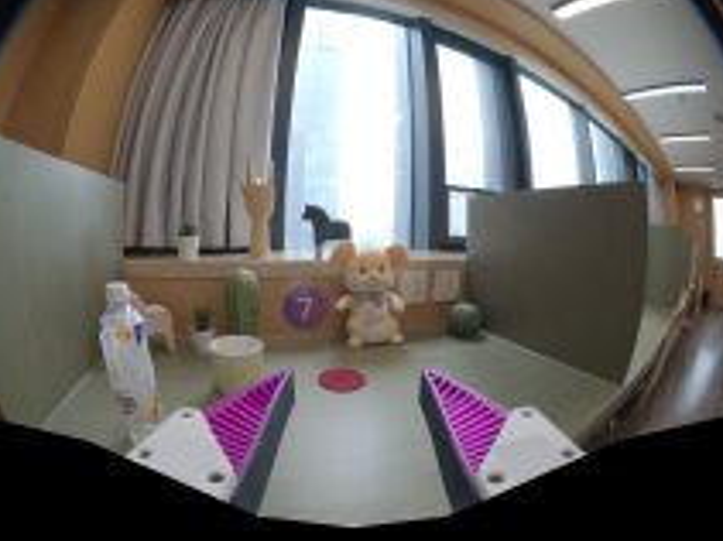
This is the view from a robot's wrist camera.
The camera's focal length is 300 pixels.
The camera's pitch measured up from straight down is 83 degrees.
